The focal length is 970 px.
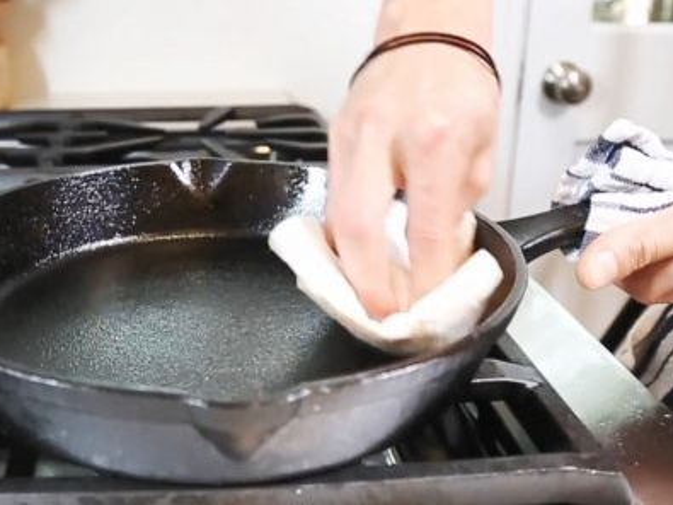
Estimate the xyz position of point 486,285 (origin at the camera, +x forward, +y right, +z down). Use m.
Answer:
(0.41, 0.06, 0.01)

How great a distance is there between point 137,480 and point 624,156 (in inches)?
13.4

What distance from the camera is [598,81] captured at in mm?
1345

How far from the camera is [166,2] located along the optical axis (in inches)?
45.0

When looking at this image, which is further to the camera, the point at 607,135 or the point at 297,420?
the point at 607,135

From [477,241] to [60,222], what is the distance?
253 mm

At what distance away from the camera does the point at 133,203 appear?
1.96 ft

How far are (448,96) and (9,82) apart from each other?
0.83 metres

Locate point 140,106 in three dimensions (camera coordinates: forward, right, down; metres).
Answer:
(1.06, -0.22, -0.16)

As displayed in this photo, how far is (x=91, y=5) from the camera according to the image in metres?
1.13

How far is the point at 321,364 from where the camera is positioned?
435mm

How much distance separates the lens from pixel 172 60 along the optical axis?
117 cm

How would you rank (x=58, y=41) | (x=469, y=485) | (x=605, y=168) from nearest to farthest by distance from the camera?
1. (x=469, y=485)
2. (x=605, y=168)
3. (x=58, y=41)

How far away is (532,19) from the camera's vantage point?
130cm

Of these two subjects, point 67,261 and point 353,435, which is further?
point 67,261

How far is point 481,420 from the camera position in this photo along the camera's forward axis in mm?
446

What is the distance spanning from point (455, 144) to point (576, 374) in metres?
0.16

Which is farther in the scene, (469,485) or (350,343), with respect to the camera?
(350,343)

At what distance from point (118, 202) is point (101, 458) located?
11.2 inches

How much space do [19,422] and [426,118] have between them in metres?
0.20

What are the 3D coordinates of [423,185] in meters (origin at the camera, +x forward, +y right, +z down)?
(0.40, 0.04, -0.03)

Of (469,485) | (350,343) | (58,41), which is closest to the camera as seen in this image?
(469,485)

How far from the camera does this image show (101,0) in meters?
1.13
